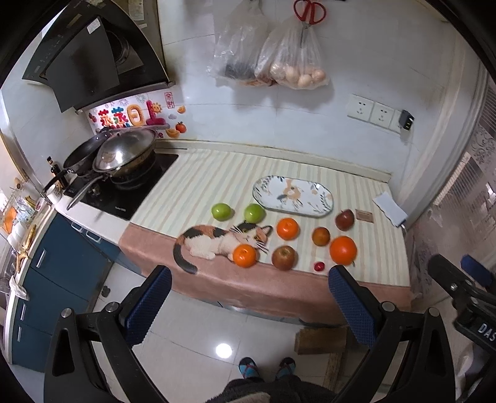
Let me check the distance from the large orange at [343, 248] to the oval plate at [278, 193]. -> 29.9 centimetres
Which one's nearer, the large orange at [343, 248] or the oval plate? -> The large orange
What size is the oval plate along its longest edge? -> 28.5 centimetres
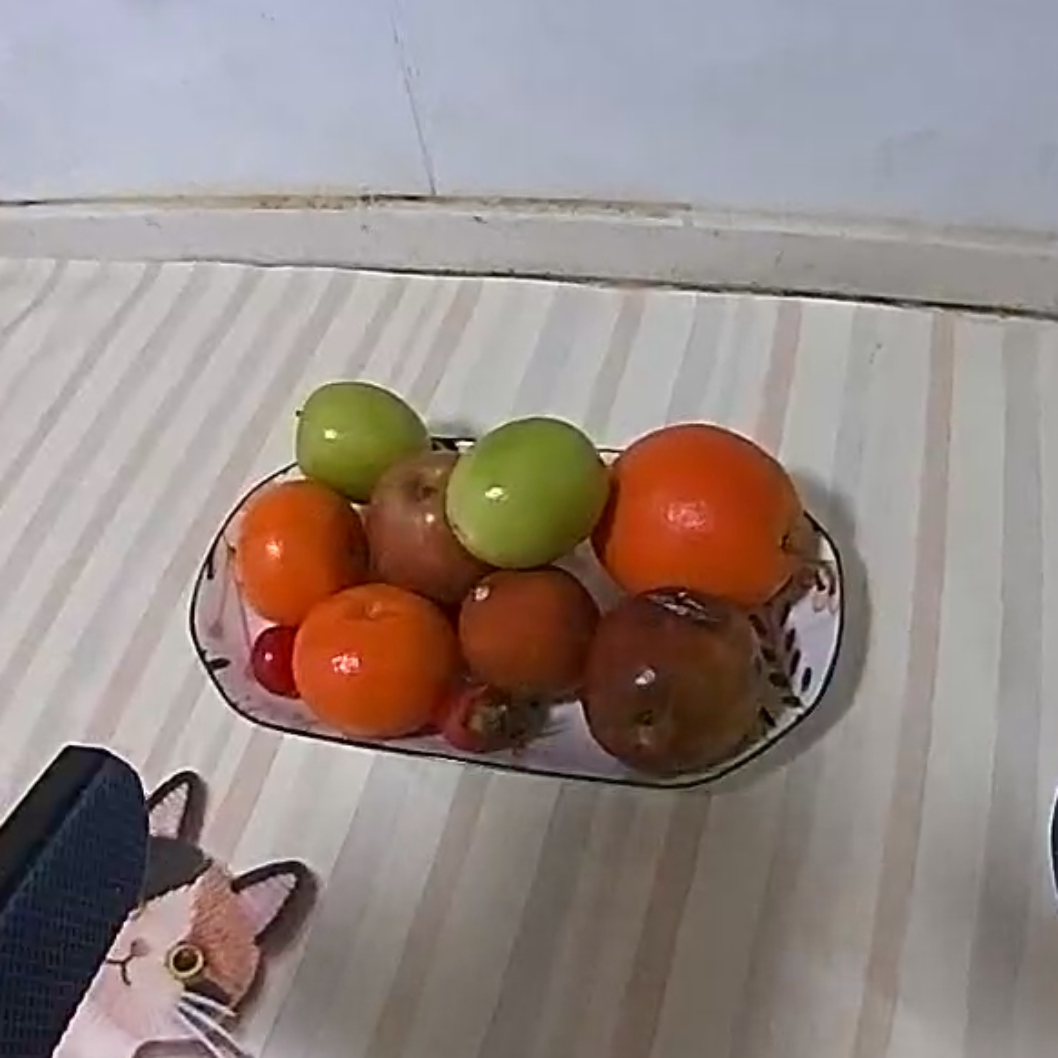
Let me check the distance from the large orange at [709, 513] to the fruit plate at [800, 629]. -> 7.0 centimetres
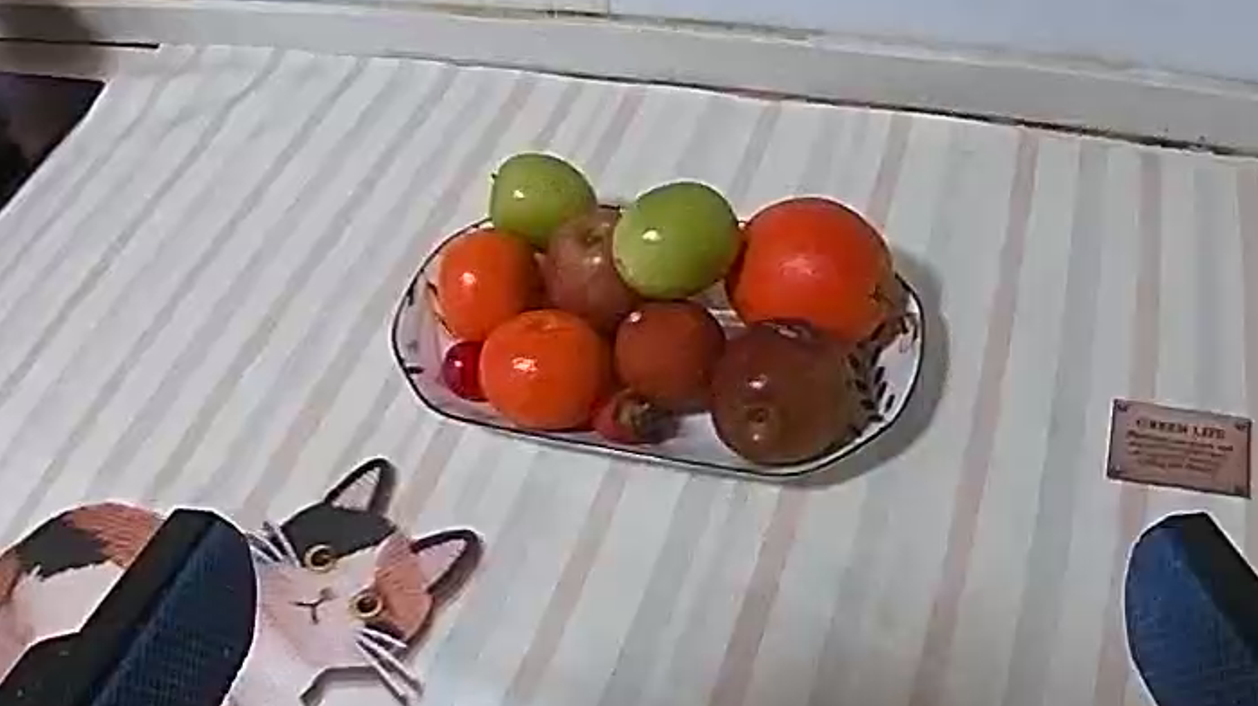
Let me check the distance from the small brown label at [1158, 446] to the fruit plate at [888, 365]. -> 14.4 centimetres
